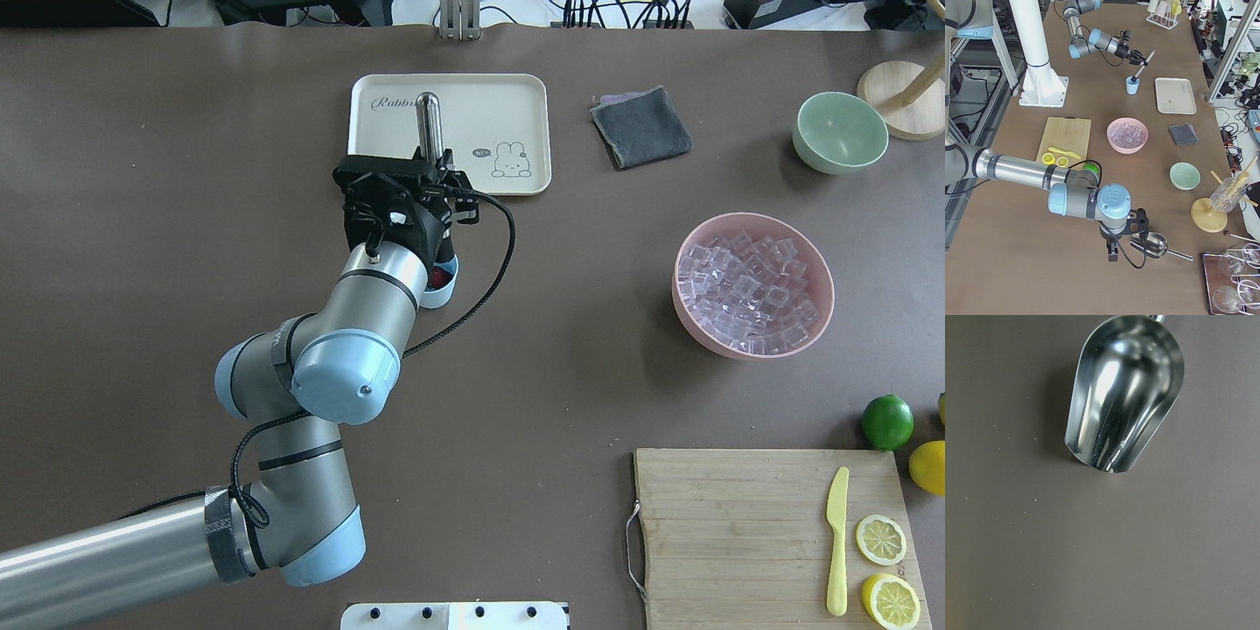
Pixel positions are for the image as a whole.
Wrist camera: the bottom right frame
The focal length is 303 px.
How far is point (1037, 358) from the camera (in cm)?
31.7
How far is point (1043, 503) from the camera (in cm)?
31.6
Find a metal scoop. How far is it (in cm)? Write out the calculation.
Location: (1125, 394)
Edges: (1073, 382), (1175, 400)
Size in pixels = √((1175 − 1073)² + (400 − 382)²) = 104 px
True size ≈ 9.7 cm
Distance from the camera = focal length × true size / size in pixels = 303 × 9.7 / 104 = 28.3 cm
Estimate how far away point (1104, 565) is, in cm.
31.9
